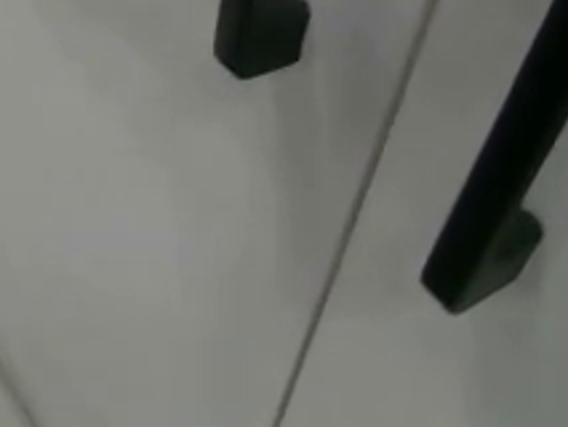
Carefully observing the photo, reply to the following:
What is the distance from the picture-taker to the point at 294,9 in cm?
20.8

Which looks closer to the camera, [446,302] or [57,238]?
[446,302]

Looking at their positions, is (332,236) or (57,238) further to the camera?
(57,238)

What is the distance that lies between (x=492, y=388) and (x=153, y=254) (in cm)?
14.9

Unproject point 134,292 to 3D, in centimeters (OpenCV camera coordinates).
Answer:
(-6.1, 3.1, 35.1)

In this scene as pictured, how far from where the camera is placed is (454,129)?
0.622 feet

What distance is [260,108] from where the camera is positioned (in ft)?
0.783

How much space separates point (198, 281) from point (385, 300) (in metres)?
0.091

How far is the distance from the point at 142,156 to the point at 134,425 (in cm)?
16.1

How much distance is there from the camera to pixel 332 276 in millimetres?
245

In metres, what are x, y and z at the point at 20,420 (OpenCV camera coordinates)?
(-0.176, 0.136, 0.579)

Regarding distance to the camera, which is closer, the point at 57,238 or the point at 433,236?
the point at 433,236

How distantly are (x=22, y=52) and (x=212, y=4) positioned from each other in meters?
0.148

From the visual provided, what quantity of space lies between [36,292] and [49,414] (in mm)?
104

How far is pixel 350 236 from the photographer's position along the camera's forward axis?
23.2cm

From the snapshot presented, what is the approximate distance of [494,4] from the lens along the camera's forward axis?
16.8cm

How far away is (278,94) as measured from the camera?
230 mm

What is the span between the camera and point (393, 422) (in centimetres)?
25.0

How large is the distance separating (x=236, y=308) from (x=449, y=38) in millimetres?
139

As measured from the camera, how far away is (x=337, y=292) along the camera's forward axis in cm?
24.5

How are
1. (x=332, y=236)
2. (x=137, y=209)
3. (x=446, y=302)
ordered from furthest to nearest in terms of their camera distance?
(x=137, y=209) → (x=332, y=236) → (x=446, y=302)

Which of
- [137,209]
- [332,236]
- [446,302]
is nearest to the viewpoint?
[446,302]

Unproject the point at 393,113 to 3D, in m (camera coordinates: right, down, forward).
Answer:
(0.024, -0.023, 0.202)
